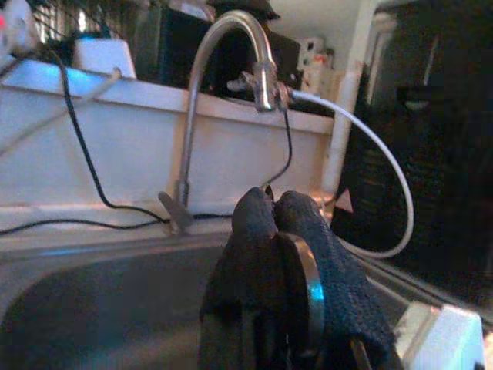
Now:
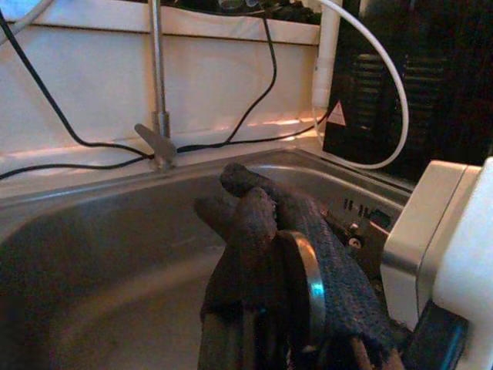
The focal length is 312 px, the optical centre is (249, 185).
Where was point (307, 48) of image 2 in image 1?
[321, 137]
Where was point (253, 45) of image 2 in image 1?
[273, 131]
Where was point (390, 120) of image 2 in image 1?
[396, 213]
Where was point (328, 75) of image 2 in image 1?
[339, 163]
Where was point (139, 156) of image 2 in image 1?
[155, 219]
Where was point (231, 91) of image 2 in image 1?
[248, 168]
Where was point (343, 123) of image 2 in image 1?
[351, 210]
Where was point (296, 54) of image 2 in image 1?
[310, 141]
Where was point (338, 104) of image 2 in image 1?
[346, 191]
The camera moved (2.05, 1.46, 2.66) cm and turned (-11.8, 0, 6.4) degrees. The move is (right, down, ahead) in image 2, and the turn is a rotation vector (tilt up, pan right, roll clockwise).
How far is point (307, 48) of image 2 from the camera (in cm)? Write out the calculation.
Match in image 1: (321, 137)
Lens distortion: small
Corrected for the turn = (321, 137) rotated by (11.8, 0, -6.4) degrees = (315, 60)
Disparity in y = 60 − 48 = 12 px
Pixels from centre = 60 − 185 = -125 px
Depth = (focal length × move down − pixels from centre × move ahead) / disparity = (312 × 1.46 − (-125) × 2.66) / 12 = (455.52 − (-332.5)) / 12 = 788.02 / 12 = 65.7 cm
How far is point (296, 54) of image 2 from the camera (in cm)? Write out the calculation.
Match in image 1: (310, 141)
Lens distortion: small
Corrected for the turn = (310, 141) rotated by (11.8, 0, -6.4) degrees = (304, 66)
Disparity in y = 66 − 54 = 12 px
Pixels from centre = 66 − 185 = -119 px
Depth = (focal length × move down − pixels from centre × move ahead) / disparity = (312 × 1.46 − (-119) × 2.66) / 12 = (455.52 − (-316.54)) / 12 = 772.06 / 12 = 64.3 cm
